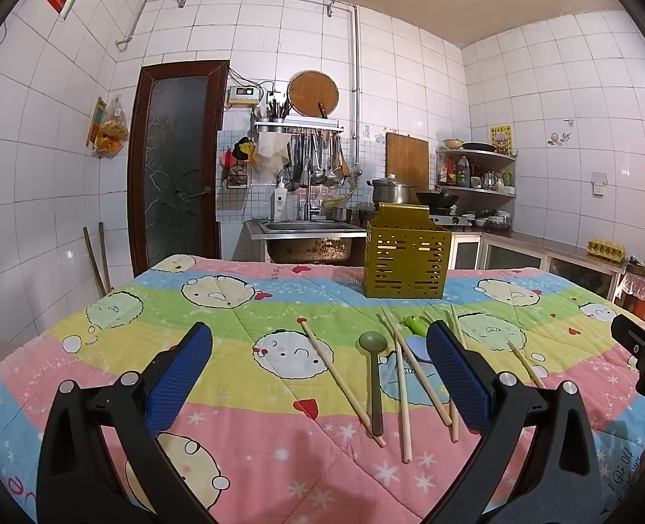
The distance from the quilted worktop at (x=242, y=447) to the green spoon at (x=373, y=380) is 145 millimetres.
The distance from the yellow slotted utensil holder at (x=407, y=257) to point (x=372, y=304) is 104 millimetres.
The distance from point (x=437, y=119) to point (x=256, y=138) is 1627 millimetres.
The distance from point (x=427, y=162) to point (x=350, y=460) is 2241 millimetres.
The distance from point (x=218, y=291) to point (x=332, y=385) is 290 millimetres.
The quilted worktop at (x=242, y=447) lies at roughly 155 millimetres from the camera.
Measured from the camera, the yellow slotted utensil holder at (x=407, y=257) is 445 millimetres away.
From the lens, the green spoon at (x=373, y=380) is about 244 millimetres away.
